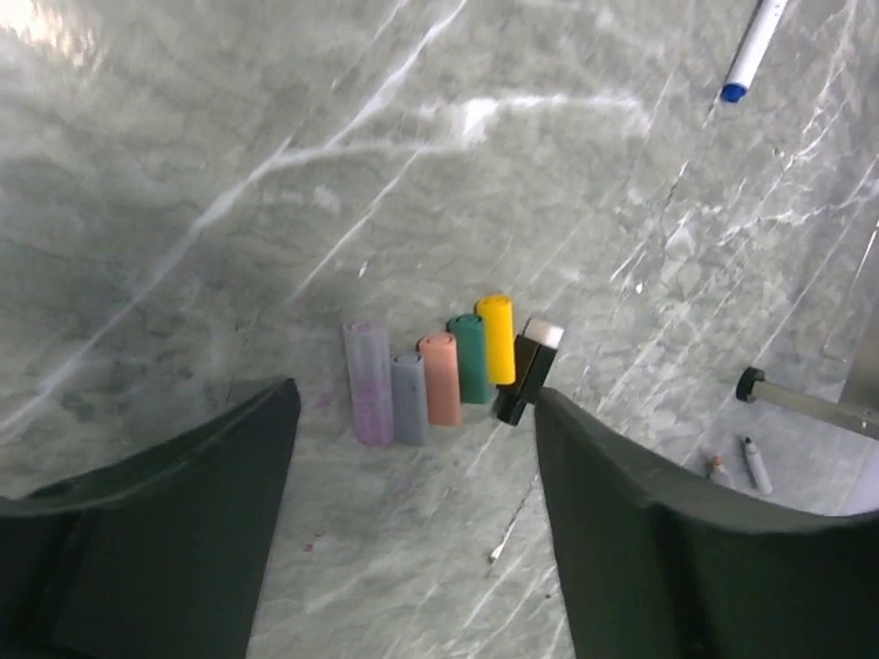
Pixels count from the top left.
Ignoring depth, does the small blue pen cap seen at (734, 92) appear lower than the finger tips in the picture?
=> No.
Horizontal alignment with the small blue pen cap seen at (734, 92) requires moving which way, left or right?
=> Right.
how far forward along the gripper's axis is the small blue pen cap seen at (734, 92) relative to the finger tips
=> 6.1 inches.
